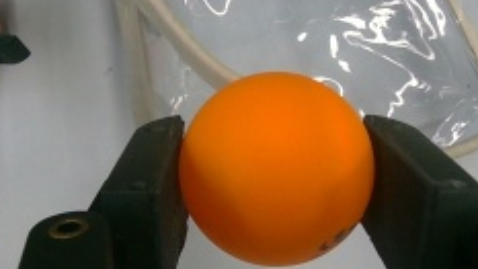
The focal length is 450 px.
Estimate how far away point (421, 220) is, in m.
0.078
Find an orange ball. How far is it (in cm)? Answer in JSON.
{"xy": [275, 161], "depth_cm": 8.8}
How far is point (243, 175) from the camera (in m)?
0.089
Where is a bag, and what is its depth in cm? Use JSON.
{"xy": [452, 17], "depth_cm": 32.7}
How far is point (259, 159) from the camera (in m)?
0.088
